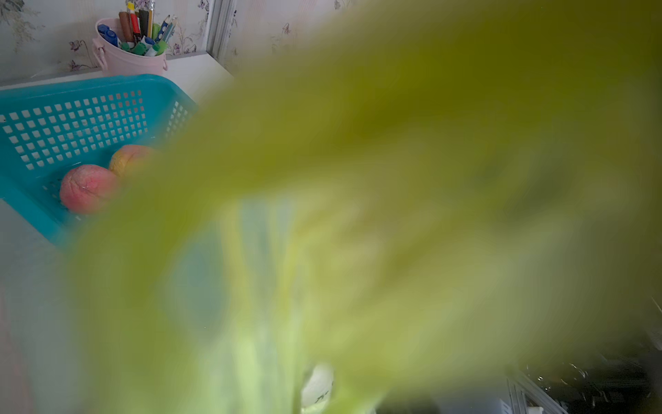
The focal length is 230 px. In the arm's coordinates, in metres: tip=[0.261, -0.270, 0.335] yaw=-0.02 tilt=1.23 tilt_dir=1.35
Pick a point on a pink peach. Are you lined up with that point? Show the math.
Pink peach: at (88, 188)
Where the gripper would land if lowered straight down: (205, 392)
Error right in the image ≈ -0.217 m
Error up in the image ≈ 0.189 m
Image right, in the arm's axes = (cos(yaw), sin(yaw)) = (cos(-0.02), sin(-0.02)) = (1.000, -0.020)
Image up, in the arm's axes = (-sin(yaw), cos(yaw)) = (0.020, 1.000)
Move = error right × image right + error up × image up = -0.217 × (1.000, -0.020) + 0.189 × (0.020, 1.000) = (-0.213, 0.193) m
Goal = tip + move = (0.261, -0.270) + (-0.213, 0.193) = (0.048, -0.077) m
Distance to move = √((-0.213)² + 0.193²) = 0.287 m
Lined up (within 0.02 m)? 0.287 ≥ 0.02, so no
